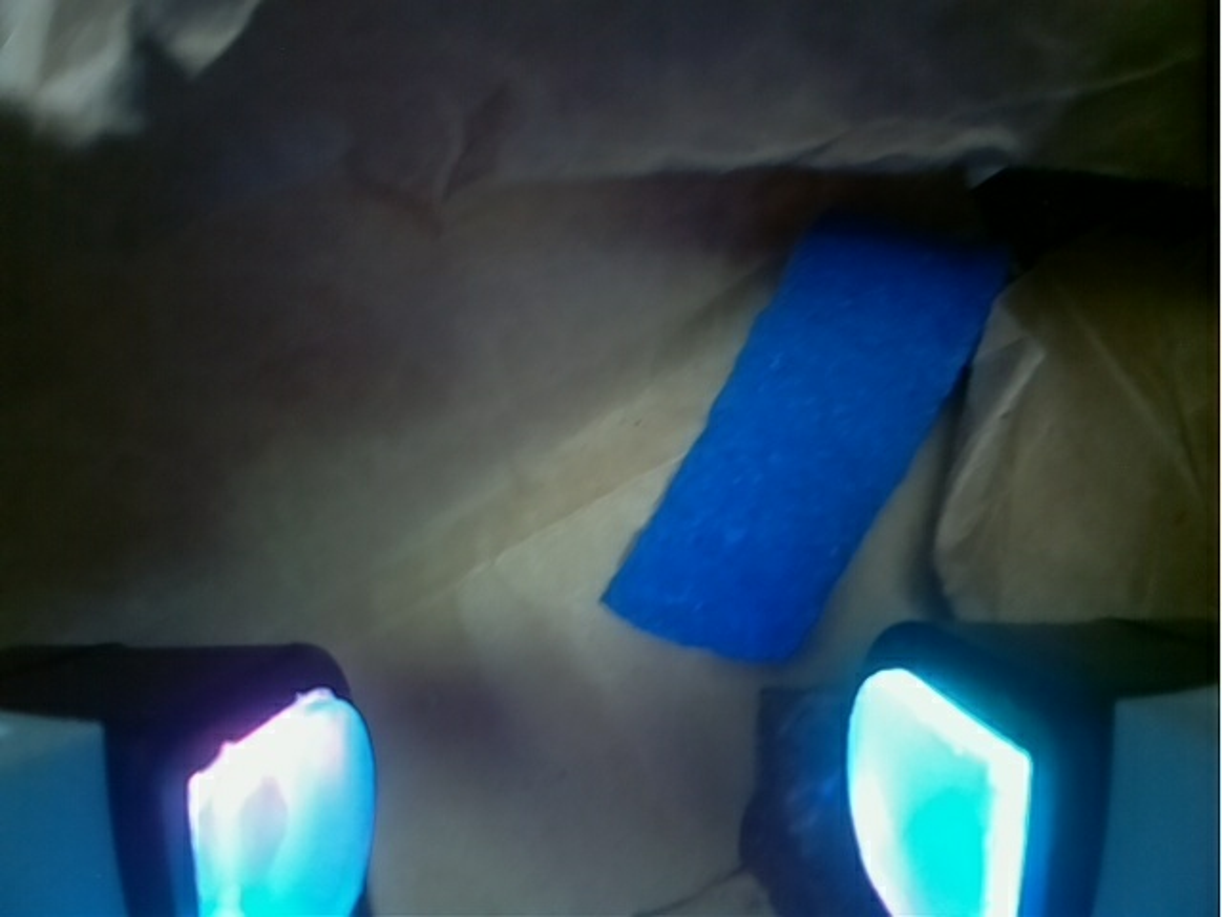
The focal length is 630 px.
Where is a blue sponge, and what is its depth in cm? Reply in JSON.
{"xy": [850, 363], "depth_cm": 8.6}
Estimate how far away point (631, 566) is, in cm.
8.6
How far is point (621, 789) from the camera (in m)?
0.10
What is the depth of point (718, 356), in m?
0.11
